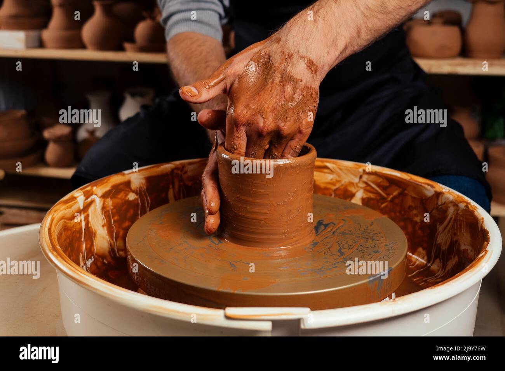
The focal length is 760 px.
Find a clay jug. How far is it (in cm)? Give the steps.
Pixel: (59, 146)
Opposite edges: (58, 123), (60, 167)
Size in the image = √((60 - 58)² + (167 - 123)²) = 44 px
True size ≈ 10.5 cm
Depth = focal length × true size / size in the image = 760 × 10.5 / 44 = 181.4 cm
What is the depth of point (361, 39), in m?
0.940
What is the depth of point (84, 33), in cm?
178.4
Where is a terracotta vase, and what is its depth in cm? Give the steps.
Pixel: (266, 199)
Opposite edges: (220, 197), (312, 201)
Size in the image = √((312 - 220)² + (201 - 197)²) = 92 px
True size ≈ 10.4 cm
Depth = focal length × true size / size in the image = 760 × 10.4 / 92 = 85.9 cm
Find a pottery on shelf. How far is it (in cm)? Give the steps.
Pixel: (433, 39)
Opposite edges: (406, 35), (461, 43)
Size in the image = √((461 - 406)² + (43 - 35)²) = 56 px
True size ≈ 11.7 cm
Depth = focal length × true size / size in the image = 760 × 11.7 / 56 = 158.8 cm
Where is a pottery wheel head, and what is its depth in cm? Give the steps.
Pixel: (267, 273)
Opposite edges: (128, 259), (405, 261)
Size in the image = √((405 - 128)² + (261 - 259)²) = 277 px
True size ≈ 30.5 cm
Depth = focal length × true size / size in the image = 760 × 30.5 / 277 = 83.7 cm
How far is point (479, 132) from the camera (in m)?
1.747
